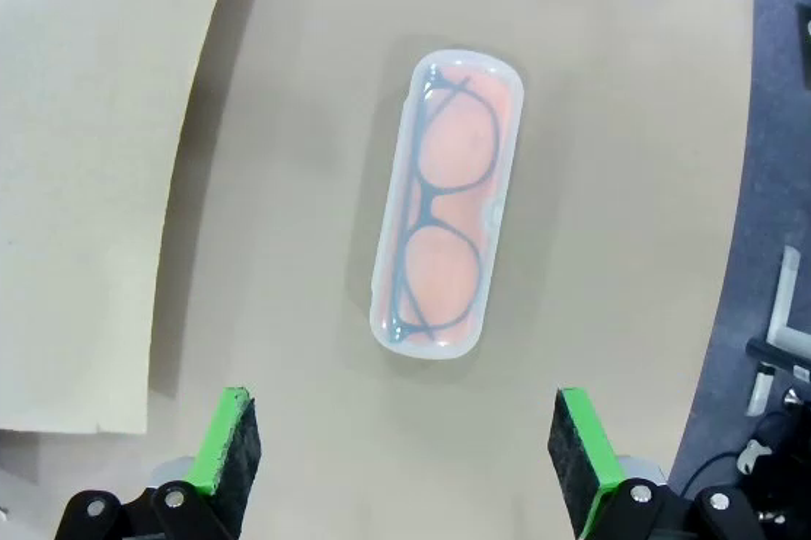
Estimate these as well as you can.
<question>From this photo, how wide is the case? Report lengths in cm. Answer in JSON.</question>
<answer>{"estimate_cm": 6}</answer>
<question>What is the real-world size of the case at its longest? Report lengths in cm. Answer in JSON.</question>
<answer>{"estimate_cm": 18}</answer>
<question>Checking: how far is the case from my camera right now? Report lengths in cm. Answer in JSON.</question>
<answer>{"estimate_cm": 29}</answer>
